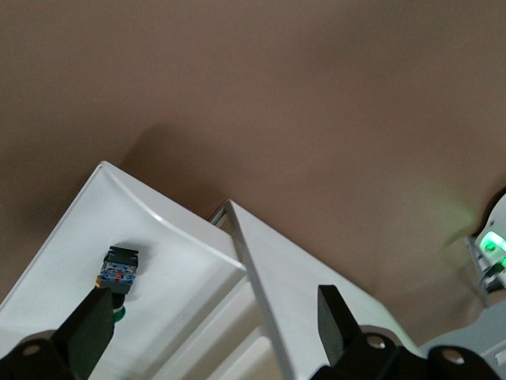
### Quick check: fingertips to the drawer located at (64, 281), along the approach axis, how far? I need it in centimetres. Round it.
Along the gripper's pointing direction, the drawer located at (64, 281) lies ahead of the fingertips by 21 cm.

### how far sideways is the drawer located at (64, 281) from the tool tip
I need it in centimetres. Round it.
Seen from the wrist camera, the drawer located at (64, 281) is offset from the fingertips by 18 cm to the left.

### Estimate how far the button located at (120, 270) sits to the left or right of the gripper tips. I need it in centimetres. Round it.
With respect to the gripper tips, the lateral displacement of the button located at (120, 270) is 11 cm to the left.

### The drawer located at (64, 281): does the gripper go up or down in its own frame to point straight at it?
In the gripper frame, pointing straight at the drawer located at (64, 281) requires the gripper to move down.

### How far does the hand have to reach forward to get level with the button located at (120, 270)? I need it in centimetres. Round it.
The along-axis distance from the fingertips to the button located at (120, 270) works out to 20 cm.

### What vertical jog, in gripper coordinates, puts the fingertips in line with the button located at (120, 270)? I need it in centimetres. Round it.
The up/down offset of the button located at (120, 270) from the tool axis, in the end effector's frame, is 8 cm down.

